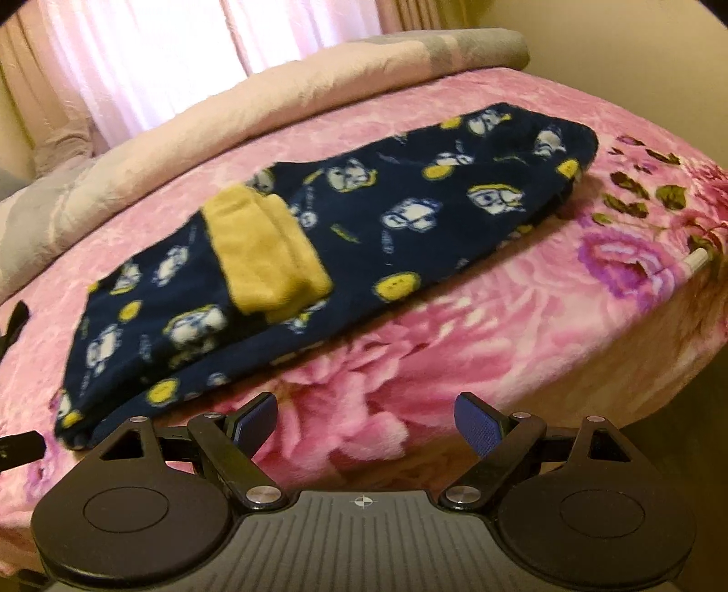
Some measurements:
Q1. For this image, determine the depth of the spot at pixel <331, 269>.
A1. 11.0 inches.

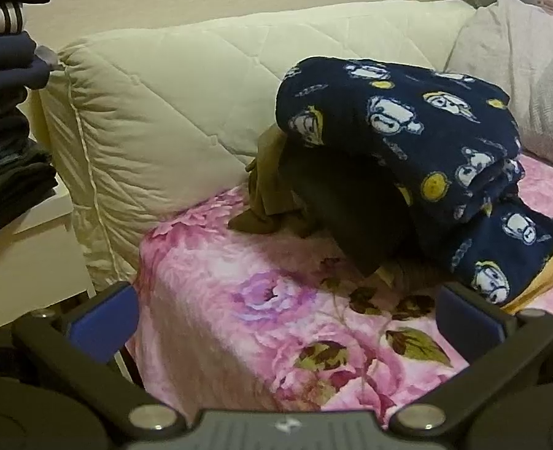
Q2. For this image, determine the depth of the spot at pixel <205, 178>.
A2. 31.0 inches.

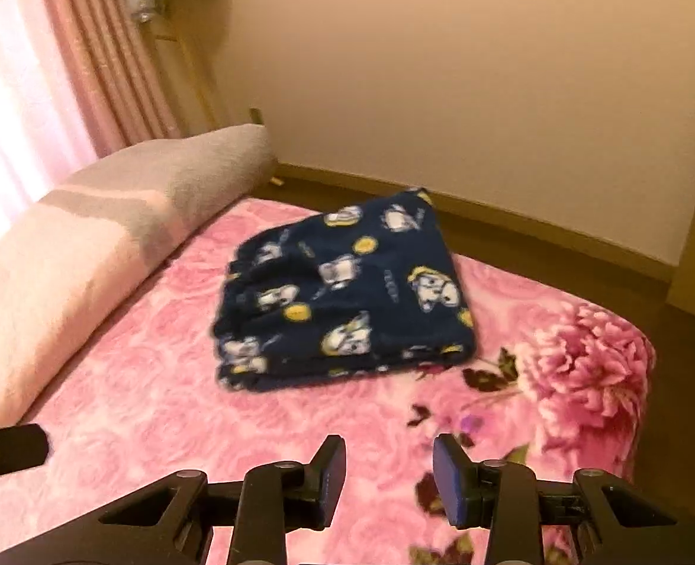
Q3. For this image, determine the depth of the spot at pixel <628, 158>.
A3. 43.0 inches.

